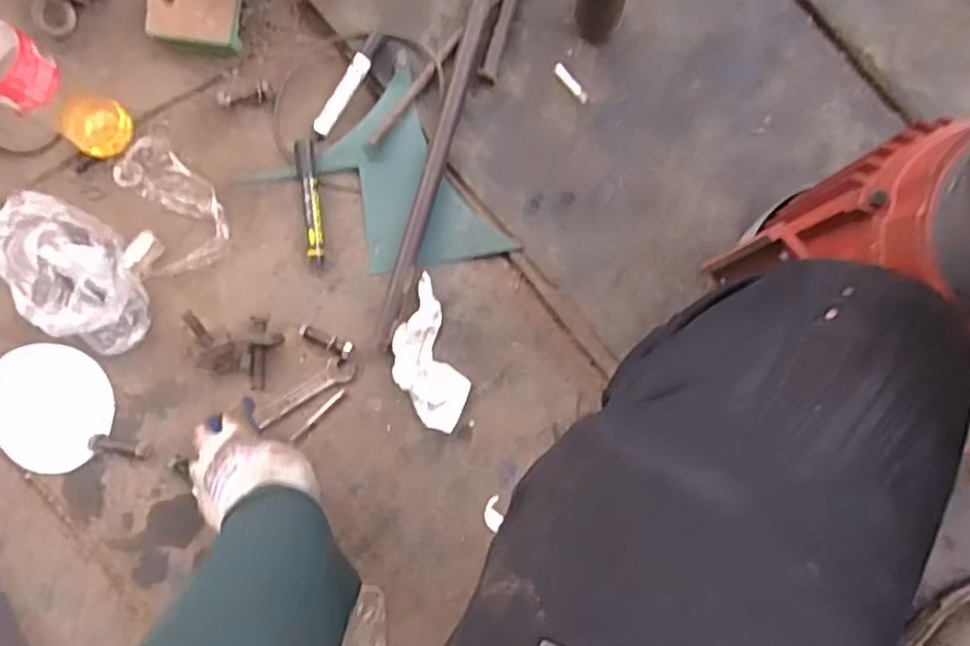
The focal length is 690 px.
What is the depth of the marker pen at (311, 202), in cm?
71.9
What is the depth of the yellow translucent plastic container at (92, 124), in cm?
70.3
